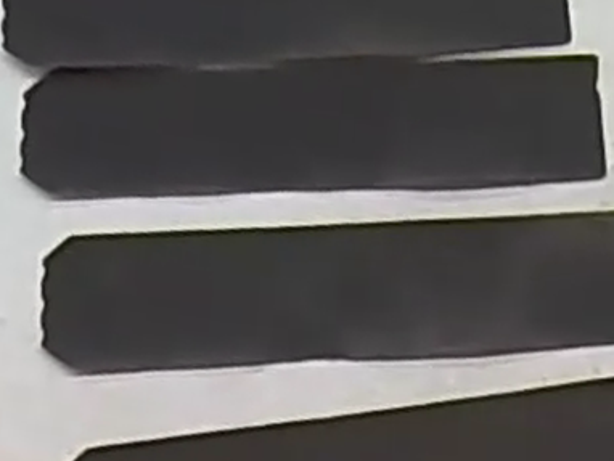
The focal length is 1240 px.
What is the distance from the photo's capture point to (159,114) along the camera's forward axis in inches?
12.02

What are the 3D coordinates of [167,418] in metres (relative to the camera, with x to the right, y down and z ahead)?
(-0.032, 0.043, 0.286)

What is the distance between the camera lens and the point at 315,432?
28.5 centimetres

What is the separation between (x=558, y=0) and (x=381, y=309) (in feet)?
0.302

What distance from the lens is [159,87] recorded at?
0.307 m

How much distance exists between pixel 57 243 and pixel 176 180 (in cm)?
3.2

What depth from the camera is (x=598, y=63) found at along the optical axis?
0.309 m

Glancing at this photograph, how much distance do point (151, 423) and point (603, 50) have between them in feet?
0.472

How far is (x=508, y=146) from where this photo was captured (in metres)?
0.304

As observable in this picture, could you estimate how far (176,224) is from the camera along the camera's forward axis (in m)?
0.297

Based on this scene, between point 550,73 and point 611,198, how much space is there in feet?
0.115

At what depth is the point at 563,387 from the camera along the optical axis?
0.290 m

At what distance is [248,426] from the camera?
0.285m

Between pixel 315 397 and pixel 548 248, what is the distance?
6.6 cm

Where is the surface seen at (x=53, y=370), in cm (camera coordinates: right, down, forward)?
(-5.9, 3.2, 29.0)

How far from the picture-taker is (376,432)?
0.286m

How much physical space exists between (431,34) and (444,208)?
46 mm

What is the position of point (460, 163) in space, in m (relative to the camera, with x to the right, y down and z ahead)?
(0.038, -0.017, 0.303)
